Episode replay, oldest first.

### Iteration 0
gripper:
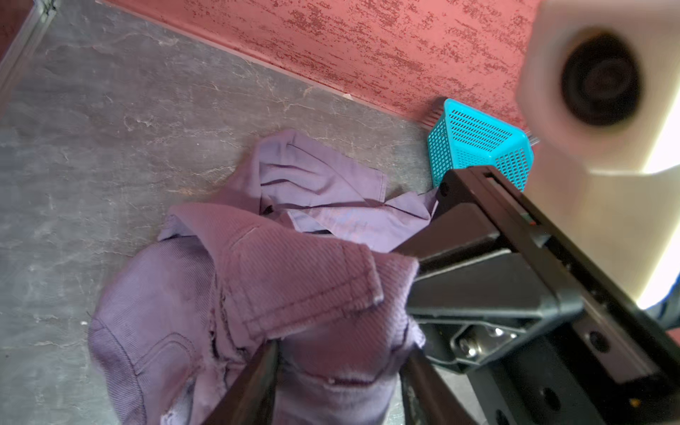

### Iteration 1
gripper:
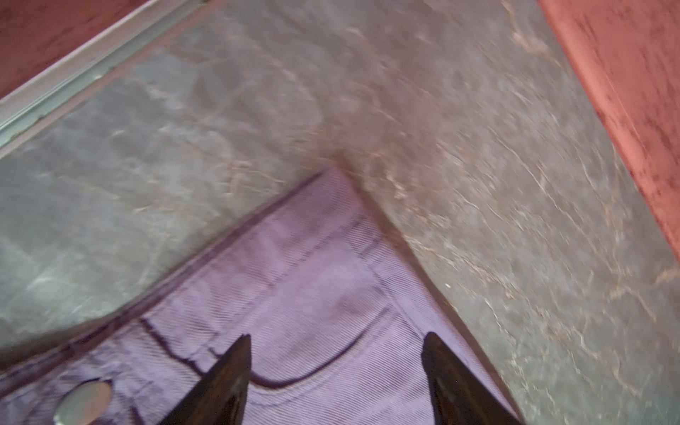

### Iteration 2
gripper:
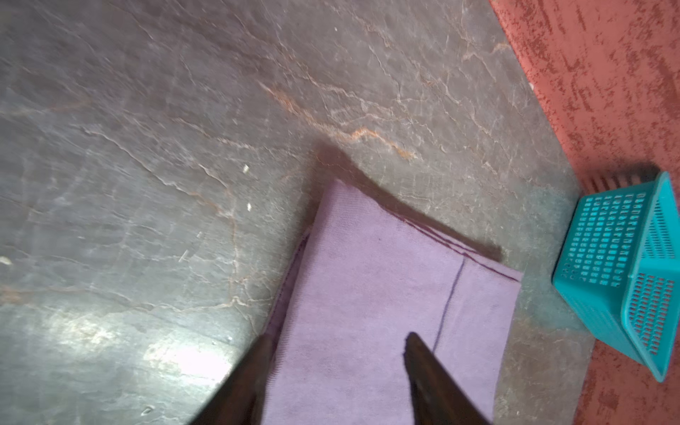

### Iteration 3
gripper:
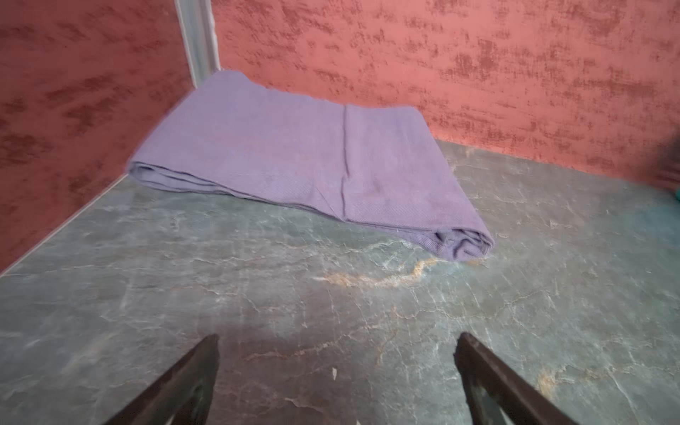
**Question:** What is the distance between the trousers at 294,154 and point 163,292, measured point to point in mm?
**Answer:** Around 166 mm, point to point.

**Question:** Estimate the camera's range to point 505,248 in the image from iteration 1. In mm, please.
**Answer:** Around 198 mm.

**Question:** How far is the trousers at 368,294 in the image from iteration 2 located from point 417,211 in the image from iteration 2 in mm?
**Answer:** Looks like 117 mm.

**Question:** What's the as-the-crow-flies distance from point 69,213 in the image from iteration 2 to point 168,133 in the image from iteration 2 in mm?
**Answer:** It comes to 74 mm.

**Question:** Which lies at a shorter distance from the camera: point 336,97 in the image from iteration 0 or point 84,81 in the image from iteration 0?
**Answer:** Point 84,81 in the image from iteration 0 is in front.

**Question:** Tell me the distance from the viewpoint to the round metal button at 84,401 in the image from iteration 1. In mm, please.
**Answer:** That's 126 mm.

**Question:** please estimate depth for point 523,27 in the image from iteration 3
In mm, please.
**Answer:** It's about 335 mm away.

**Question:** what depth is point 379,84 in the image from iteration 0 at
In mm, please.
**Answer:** Estimated at 605 mm.

